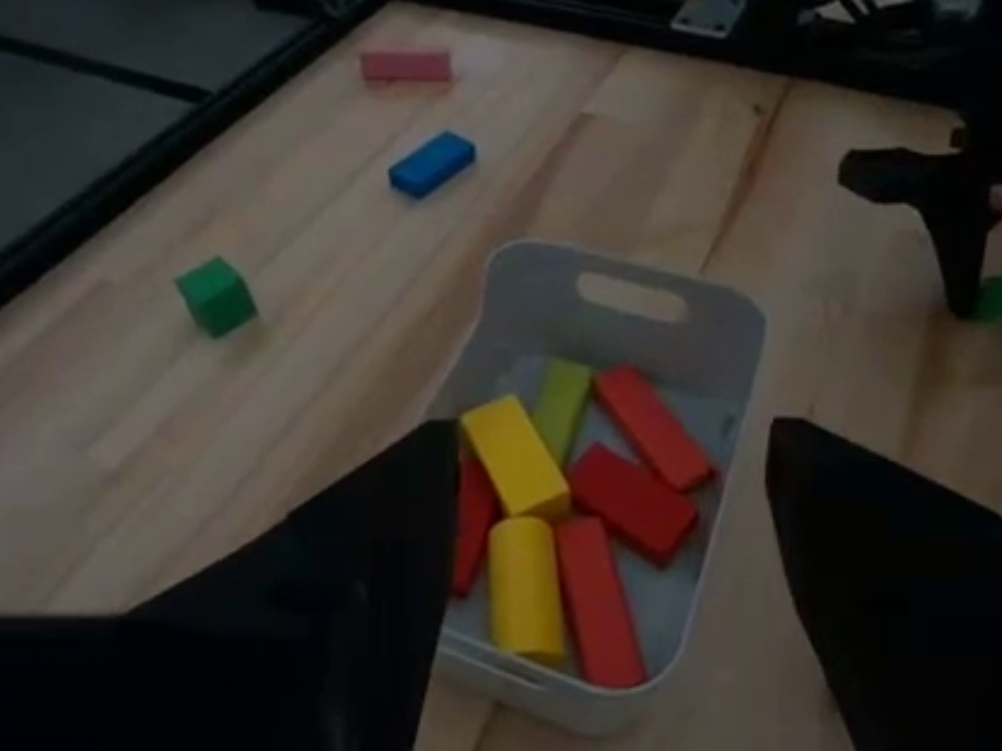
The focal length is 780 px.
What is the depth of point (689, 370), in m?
0.41
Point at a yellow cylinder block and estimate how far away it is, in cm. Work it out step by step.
Position in the image: (522, 546)
Edge pixels: (492, 593), (559, 590)
Apparent span = sqrt((559 - 492)**2 + (593 - 590)**2) = 67 px
Real span ~ 2.8 cm
Depth = focal length * real span / apparent span = 780 * 2.8 / 67 = 32.6 cm
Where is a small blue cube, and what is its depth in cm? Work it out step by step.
Position in the image: (447, 155)
Edge pixels: (397, 188), (468, 141)
Apparent span = sqrt((468 - 397)**2 + (188 - 141)**2) = 85 px
Real span ~ 6.4 cm
Depth = focal length * real span / apparent span = 780 * 6.4 / 85 = 58.7 cm
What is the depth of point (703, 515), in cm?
37.4
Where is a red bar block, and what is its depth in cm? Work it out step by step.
Position in the image: (607, 650)
Edge pixels: (567, 612), (623, 597)
Apparent span = sqrt((623 - 567)**2 + (612 - 597)**2) = 58 px
Real span ~ 2.5 cm
Depth = focal length * real span / apparent span = 780 * 2.5 / 58 = 33.6 cm
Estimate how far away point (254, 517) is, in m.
0.38
